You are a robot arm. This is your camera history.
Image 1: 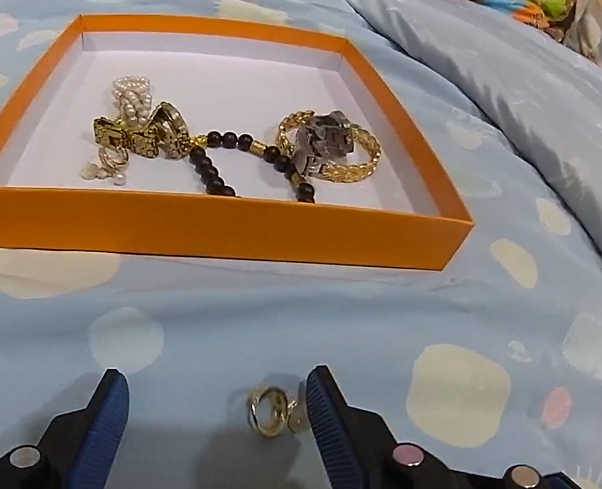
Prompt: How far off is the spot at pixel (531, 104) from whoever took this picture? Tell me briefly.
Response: 330 millimeters from the camera.

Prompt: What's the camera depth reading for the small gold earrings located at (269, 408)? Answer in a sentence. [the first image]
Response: Its depth is about 122 millimeters.

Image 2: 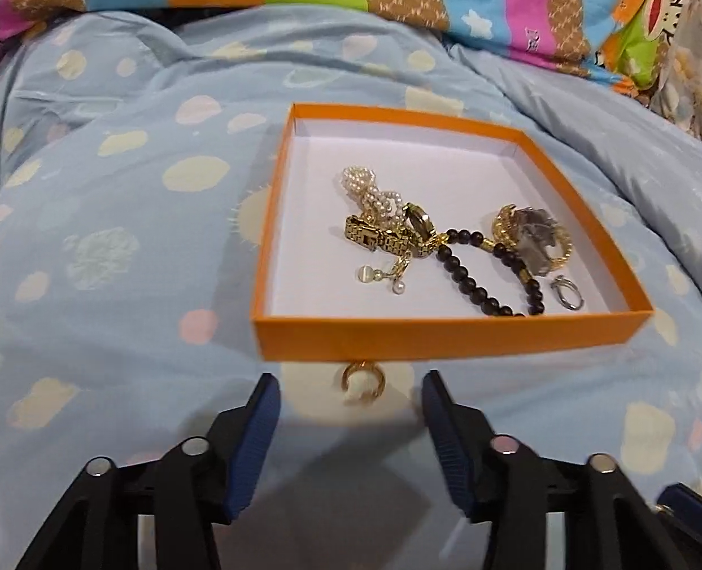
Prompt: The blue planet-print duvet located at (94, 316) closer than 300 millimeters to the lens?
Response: Yes

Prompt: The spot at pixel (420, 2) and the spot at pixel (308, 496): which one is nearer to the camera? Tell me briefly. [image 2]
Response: Should be the spot at pixel (308, 496).

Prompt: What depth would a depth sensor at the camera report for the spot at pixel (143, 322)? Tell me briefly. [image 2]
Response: Looks like 142 millimeters.

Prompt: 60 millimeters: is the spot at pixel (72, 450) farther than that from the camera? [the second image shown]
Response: Yes

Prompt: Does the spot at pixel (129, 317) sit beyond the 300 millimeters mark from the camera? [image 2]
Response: No

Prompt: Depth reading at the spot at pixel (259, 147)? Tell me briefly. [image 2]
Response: About 247 millimeters.

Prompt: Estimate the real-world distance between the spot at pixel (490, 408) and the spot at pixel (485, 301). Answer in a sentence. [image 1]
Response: I get 50 millimeters.

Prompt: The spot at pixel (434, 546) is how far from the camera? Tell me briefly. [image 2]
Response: Close to 95 millimeters.

